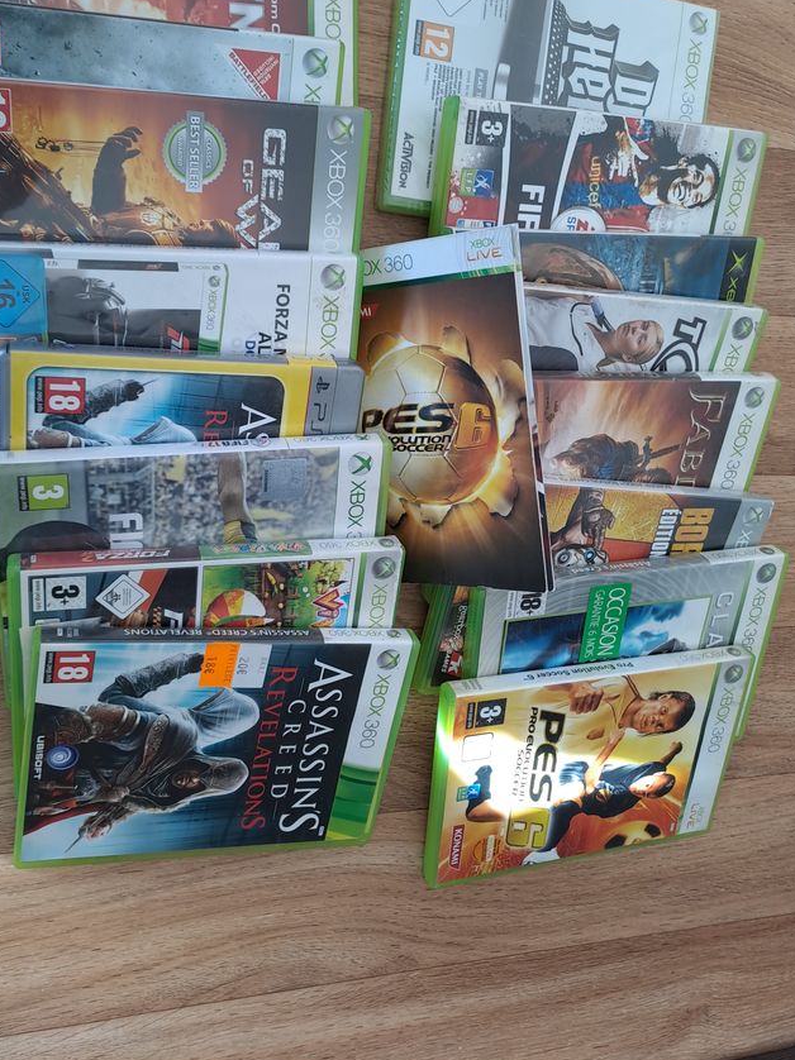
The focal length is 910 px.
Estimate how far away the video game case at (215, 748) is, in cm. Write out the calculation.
Edges: (22, 746), (392, 751)
Physical size ≈ 19.1 cm
Size in the image = √((392 - 22)² + (751 - 746)²) = 370 px
Depth = focal length × physical size / size in the image = 910 × 19.1 / 370 = 47.0 cm
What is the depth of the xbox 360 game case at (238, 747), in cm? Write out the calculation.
Edges: (22, 747), (395, 747)
Physical size ≈ 19.2 cm
Size in the image = 395 - 22 = 373 px
Depth = focal length × physical size / size in the image = 910 × 19.2 / 373 = 46.8 cm
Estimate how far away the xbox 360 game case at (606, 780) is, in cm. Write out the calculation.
Edges: (430, 782), (733, 739)
Physical size ≈ 18.1 cm
Size in the image = √((733 - 430)² + (782 - 739)²) = 306 px
Depth = focal length × physical size / size in the image = 910 × 18.1 / 306 = 53.8 cm
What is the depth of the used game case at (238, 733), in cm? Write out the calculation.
Edges: (23, 741), (395, 741)
Physical size ≈ 19.2 cm
Size in the image = 395 - 23 = 372 px
Depth = focal length × physical size / size in the image = 910 × 19.2 / 372 = 47.0 cm
